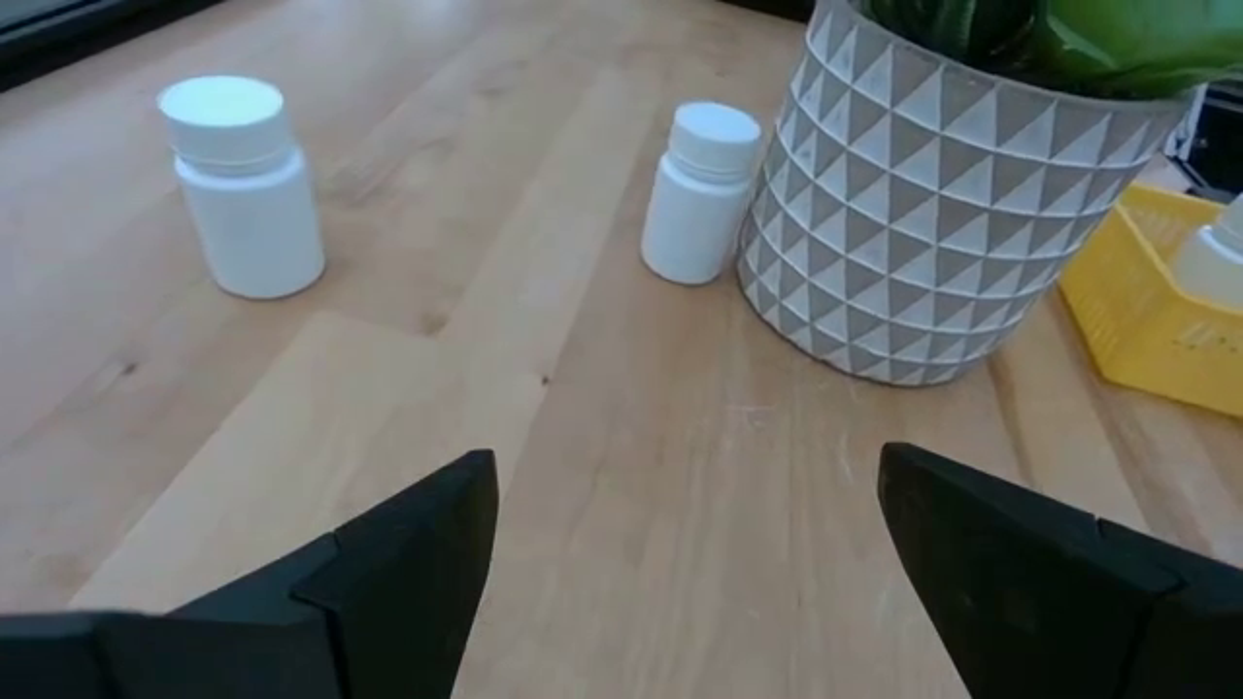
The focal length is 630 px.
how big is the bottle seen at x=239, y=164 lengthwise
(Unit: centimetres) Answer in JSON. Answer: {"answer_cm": 7.7}
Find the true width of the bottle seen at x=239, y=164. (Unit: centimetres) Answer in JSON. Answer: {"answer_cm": 4.1}
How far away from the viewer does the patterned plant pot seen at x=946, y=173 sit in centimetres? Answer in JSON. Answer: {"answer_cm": 20.1}
